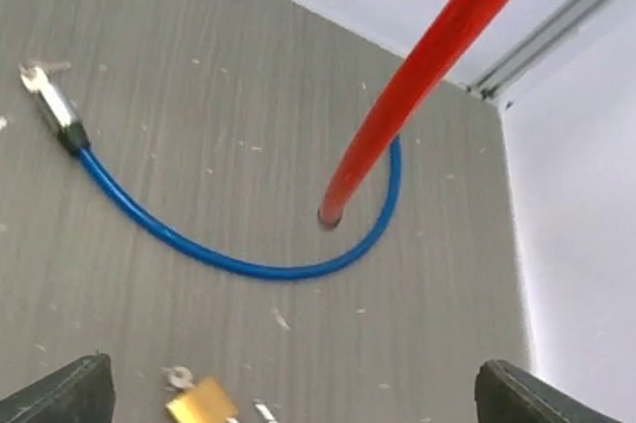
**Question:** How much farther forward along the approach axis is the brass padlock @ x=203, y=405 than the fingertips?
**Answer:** approx. 7 inches

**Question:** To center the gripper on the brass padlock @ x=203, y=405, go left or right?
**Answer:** left

